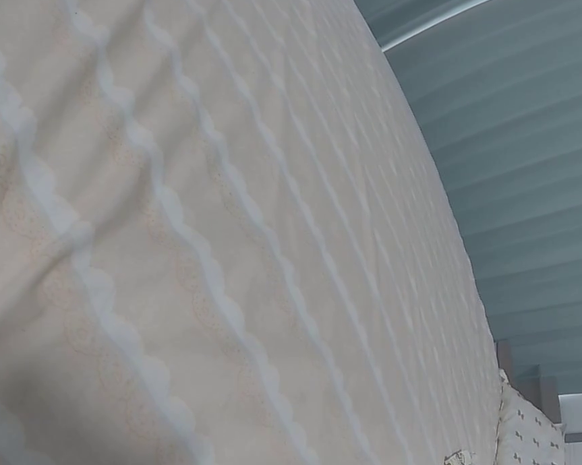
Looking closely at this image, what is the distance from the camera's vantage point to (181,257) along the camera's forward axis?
0.214m

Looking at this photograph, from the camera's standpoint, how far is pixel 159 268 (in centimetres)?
19.7

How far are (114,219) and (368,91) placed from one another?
684mm

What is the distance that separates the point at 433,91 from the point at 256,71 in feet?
4.098

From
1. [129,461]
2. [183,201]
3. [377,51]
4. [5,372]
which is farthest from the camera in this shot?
[377,51]

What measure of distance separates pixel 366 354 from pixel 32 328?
331mm

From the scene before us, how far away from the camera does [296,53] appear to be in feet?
1.625

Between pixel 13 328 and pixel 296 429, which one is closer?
pixel 13 328

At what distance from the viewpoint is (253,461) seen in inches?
7.90

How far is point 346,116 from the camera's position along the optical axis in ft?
1.843

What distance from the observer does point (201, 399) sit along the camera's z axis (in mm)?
187

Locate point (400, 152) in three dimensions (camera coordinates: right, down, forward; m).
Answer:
(0.239, -0.179, 0.782)

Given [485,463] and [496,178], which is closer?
[485,463]

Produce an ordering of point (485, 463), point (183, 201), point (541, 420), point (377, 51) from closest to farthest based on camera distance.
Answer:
1. point (183, 201)
2. point (485, 463)
3. point (377, 51)
4. point (541, 420)

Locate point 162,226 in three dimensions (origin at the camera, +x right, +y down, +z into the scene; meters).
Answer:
(-0.078, -0.006, 0.210)

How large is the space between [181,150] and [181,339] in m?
0.135

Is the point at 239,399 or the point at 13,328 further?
the point at 239,399

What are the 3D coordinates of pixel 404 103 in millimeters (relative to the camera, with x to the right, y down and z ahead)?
(350, -406, 1090)

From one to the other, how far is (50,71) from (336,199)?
31.7cm

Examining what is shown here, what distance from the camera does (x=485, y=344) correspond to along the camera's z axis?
1.113 metres

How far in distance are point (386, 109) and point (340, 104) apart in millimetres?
305

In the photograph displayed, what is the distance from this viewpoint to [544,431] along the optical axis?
1125 millimetres

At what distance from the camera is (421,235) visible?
71.7 centimetres
